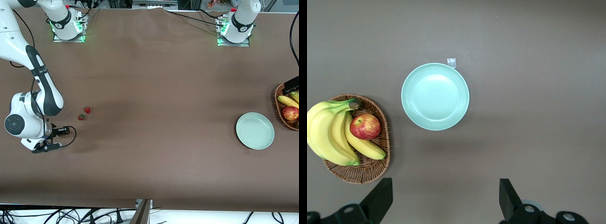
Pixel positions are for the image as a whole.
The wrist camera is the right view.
The plate at (x=435, y=96) is at a depth of 0.549m.
The plate at (x=435, y=96) measures 0.199m across.
